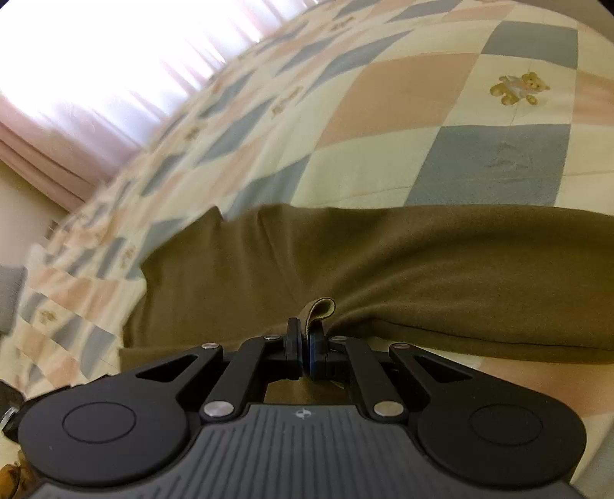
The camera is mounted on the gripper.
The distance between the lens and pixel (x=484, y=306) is 0.158 meters.
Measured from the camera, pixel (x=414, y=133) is 0.252 meters away.
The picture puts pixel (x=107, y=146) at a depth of 1.388 meters.
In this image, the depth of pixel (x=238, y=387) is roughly 0.066 meters.
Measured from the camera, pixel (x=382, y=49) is 0.313 meters away.
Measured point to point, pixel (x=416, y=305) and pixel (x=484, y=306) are 0.046 meters apart.
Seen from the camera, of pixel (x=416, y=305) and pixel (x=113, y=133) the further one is pixel (x=113, y=133).
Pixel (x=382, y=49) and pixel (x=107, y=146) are 1.806 meters apart.
